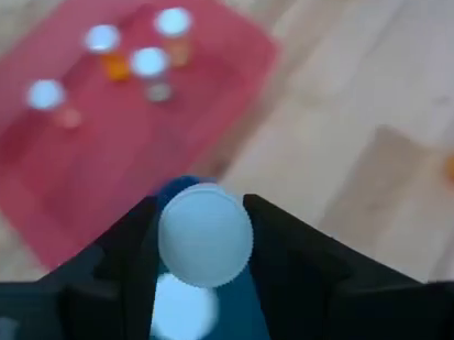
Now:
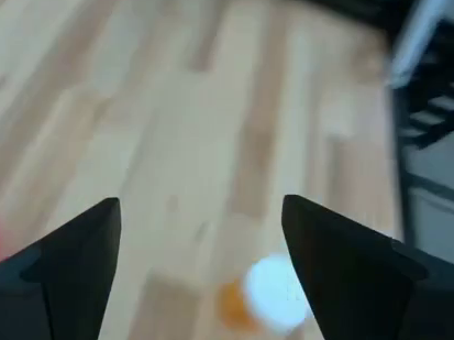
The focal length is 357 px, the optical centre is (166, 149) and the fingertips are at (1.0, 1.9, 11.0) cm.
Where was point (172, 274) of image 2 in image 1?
[404, 131]
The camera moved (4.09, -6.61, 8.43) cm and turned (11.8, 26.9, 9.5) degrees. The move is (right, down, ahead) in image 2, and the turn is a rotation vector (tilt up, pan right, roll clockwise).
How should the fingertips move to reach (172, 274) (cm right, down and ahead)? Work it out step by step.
Same point in image 1: (404, 131)
Lens distortion: small
Corrected for the turn = (404, 131) rotated by (-11.8, -26.9, -9.5) degrees = (210, 183)
Shift in y = 183 − 274 = -91 px
Pixels from centre = 183 − 149 = 34 px
Depth = (focal length × move down − pixels from centre × move ahead) / shift = (357 × (-6.61) − 34 × 8.43) / (-91) = (-2359.77 − 286.62) / (-91) = -2646.39 / (-91) = 29.1 cm
Right of the camera = (x − centre x) × depth / focal length = (172 − 166) × 29.1 / 357 = 0.5 cm
Down from the camera = (y − centre y) × depth / focal length = (274 − 149) × 29.1 / 357 = 10.2 cm
From the fingertips = (right, down, depth) − fingertips = (0.5, 10.2, 29.1) − (1.0, 1.9, 11.0) = (-0.5, 8.3, 18.1) cm
If I closed now, would that point be between the fingertips? no
